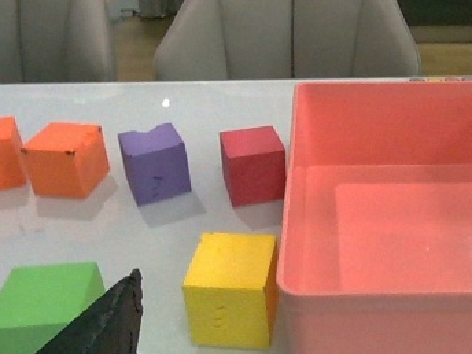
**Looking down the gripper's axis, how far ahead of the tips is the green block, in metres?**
0.192m

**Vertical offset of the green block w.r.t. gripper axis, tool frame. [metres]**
Down: 0.201m

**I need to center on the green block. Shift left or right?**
Left

